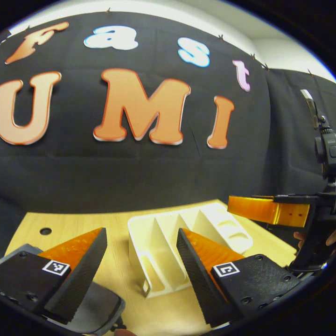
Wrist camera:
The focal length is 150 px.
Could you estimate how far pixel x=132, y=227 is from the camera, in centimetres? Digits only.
38.0
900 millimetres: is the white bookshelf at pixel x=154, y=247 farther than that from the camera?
No.
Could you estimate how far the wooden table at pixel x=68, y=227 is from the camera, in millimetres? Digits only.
474
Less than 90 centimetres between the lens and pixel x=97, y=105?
Yes.
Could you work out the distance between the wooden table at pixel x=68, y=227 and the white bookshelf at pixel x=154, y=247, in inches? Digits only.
14.7
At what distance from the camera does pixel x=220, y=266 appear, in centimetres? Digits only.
6.9
